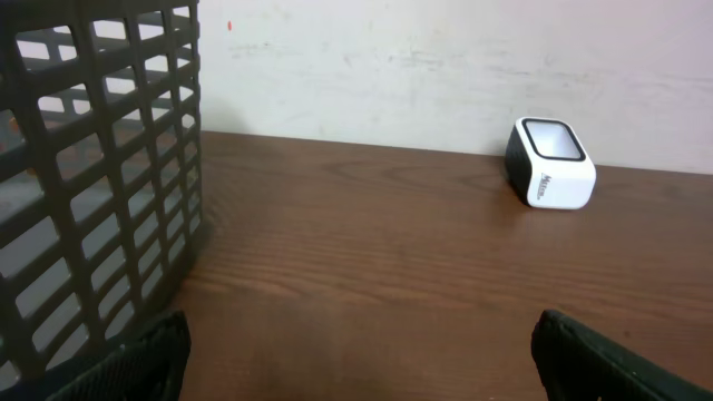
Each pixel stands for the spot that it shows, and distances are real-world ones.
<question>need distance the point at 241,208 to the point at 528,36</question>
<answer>47.3cm</answer>
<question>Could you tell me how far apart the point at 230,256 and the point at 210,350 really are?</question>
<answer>10.7cm</answer>
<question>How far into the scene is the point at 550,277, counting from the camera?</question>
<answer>37.1cm</answer>
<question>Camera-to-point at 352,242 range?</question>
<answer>39.3cm</answer>
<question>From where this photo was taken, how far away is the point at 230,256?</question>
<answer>35.7cm</answer>
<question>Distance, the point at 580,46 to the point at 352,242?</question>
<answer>45.8cm</answer>
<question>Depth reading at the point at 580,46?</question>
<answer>53.3cm</answer>
